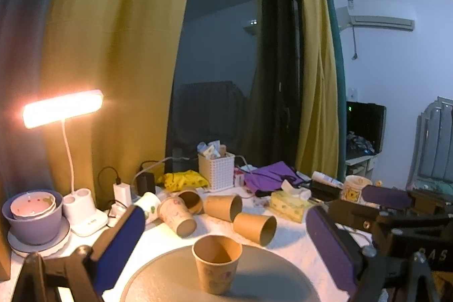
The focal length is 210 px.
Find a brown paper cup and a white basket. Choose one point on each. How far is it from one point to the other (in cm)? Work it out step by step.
Brown paper cup: pixel (217, 254), depth ~ 30.6 cm
White basket: pixel (218, 171), depth ~ 64.4 cm
Difference across the image ~ 10.8 cm
Depth difference = 64.4 - 30.6 = 33.8 cm
Total distance = sqrt(difference across the image**2 + depth difference**2) = sqrt(10.8**2 + 33.8**2) = 35.5 cm
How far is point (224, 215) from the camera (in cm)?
48.8
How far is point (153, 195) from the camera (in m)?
0.472
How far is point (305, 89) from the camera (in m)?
1.103
